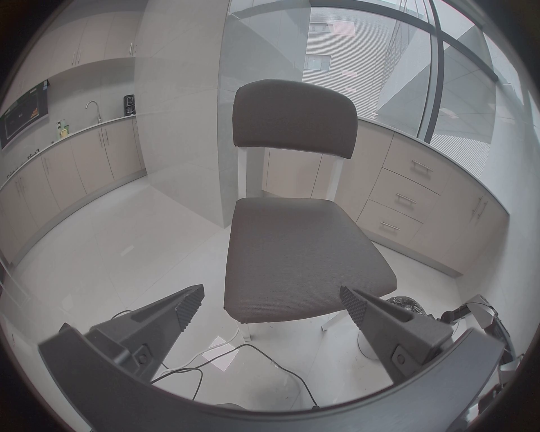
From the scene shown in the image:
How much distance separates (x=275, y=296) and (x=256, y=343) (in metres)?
0.450

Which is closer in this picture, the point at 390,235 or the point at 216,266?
the point at 216,266

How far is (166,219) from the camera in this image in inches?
37.72

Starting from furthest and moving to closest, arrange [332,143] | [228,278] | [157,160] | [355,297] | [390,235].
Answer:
[157,160] → [390,235] → [332,143] → [228,278] → [355,297]

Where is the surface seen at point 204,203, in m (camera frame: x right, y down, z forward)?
(-0.436, -0.085, 0.922)

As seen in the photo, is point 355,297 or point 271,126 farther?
point 271,126

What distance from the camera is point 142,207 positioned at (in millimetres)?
1034

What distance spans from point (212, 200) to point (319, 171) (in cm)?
71.9

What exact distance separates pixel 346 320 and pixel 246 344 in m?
0.469

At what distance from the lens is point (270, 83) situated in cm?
29.9

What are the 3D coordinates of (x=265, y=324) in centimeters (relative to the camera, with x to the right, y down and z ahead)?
(-1.7, 45.8, 52.5)

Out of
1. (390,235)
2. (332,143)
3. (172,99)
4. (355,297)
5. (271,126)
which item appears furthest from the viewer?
(390,235)

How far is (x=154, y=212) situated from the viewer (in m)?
1.002

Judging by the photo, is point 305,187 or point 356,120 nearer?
point 356,120

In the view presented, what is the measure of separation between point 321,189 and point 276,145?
676 millimetres

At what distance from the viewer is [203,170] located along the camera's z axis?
766 mm

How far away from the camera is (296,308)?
0.662 feet

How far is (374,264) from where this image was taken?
0.277m

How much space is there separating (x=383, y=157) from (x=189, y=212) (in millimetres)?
1383

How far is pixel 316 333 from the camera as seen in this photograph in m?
0.503

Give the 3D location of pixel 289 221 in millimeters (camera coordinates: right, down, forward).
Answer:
(53, 13, 385)

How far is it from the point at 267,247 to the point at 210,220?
0.798 metres

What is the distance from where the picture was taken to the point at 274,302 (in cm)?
20.6
